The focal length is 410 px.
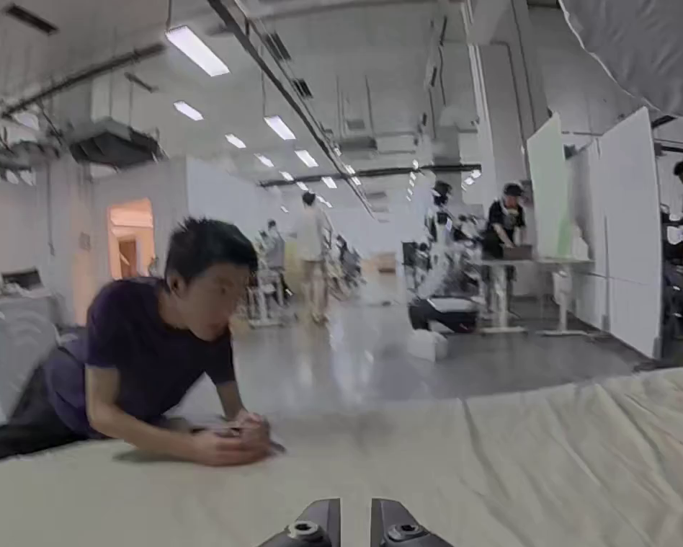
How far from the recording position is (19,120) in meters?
5.228

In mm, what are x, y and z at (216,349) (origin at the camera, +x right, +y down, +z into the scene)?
(-322, 189, 1010)

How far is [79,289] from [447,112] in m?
7.322

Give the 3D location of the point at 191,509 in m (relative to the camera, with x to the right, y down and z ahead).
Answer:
(-0.251, 0.378, 0.568)

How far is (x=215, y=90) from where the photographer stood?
6792mm

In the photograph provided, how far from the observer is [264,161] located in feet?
25.195

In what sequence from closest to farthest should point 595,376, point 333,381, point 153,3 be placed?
1. point 595,376
2. point 333,381
3. point 153,3

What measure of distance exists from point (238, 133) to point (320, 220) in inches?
97.89

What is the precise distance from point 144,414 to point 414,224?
6.520 m

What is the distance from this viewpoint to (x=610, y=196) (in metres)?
2.913

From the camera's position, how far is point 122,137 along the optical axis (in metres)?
6.050

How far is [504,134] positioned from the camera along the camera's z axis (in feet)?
18.324

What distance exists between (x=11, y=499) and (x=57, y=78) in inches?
288.65

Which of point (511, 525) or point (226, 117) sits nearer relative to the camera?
point (511, 525)

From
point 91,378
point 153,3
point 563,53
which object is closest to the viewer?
point 91,378

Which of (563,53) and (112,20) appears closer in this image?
(112,20)

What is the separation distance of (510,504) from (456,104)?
742.5cm

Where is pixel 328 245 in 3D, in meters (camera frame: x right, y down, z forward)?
(-0.232, -0.492, 7.138)

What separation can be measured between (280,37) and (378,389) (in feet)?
20.946

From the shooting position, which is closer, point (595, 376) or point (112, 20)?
point (595, 376)

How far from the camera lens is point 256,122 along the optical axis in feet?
24.353

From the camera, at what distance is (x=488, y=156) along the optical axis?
5768 mm

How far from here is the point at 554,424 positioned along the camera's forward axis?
2.466 feet
